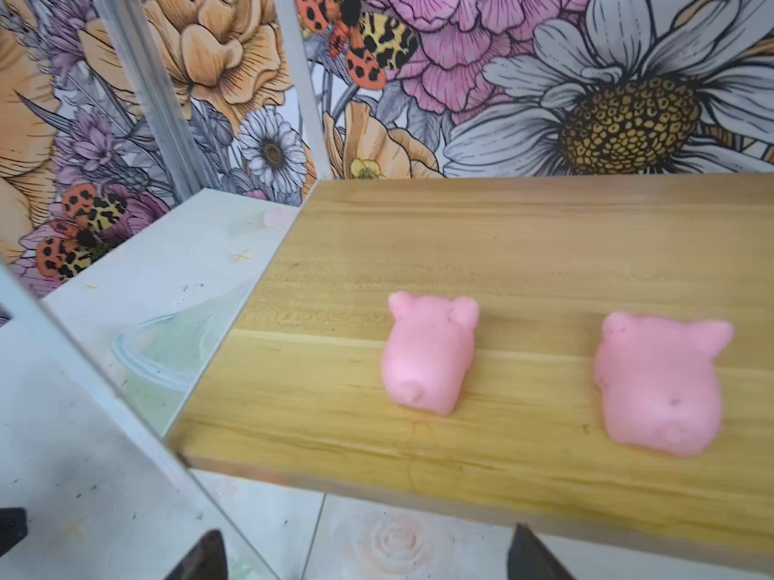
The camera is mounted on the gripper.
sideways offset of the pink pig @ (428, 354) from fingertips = right by 2.2 centimeters
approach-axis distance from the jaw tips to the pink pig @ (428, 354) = 5.3 centimeters
